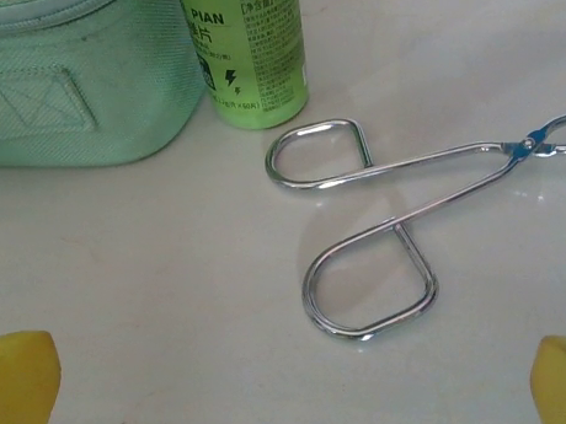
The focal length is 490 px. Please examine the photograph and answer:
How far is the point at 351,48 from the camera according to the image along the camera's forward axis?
26.3 cm

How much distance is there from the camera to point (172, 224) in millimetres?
207

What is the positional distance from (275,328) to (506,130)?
0.134m

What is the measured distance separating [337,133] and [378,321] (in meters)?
0.093

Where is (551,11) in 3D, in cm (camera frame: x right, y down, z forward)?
(15.0, -11.2, 26.0)

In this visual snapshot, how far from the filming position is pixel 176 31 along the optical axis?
21.0cm

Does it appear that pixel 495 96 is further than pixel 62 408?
Yes

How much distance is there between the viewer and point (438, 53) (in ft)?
0.823

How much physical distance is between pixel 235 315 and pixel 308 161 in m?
0.077

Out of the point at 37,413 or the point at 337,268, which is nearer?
the point at 37,413

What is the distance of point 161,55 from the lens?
0.205 meters

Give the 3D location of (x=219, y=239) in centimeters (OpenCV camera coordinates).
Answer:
(-2.6, 1.1, 20.0)

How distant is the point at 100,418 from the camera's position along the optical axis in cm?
16.4

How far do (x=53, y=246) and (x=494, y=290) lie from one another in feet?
0.584

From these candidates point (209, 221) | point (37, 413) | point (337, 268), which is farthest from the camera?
point (209, 221)

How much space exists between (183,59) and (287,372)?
0.146 meters

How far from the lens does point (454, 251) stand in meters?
0.182

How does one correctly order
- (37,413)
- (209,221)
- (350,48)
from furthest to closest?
1. (350,48)
2. (209,221)
3. (37,413)

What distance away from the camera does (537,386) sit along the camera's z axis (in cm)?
9.5

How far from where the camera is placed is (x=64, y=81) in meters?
0.187

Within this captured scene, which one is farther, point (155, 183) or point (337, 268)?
point (155, 183)

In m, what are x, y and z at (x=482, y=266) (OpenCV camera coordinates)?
(0.073, 0.020, 0.177)

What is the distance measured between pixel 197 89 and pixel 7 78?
0.085 metres
